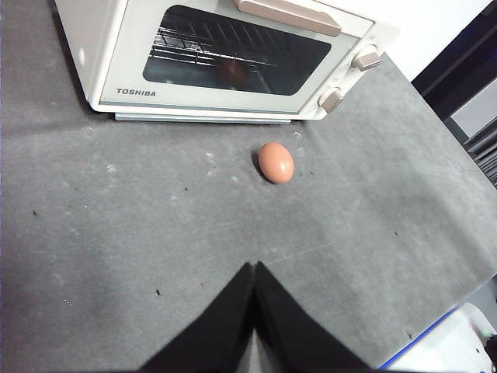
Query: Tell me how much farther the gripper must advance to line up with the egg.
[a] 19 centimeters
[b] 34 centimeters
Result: b
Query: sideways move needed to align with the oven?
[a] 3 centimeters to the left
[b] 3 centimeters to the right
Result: a
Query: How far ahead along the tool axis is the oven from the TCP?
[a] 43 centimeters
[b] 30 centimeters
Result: b
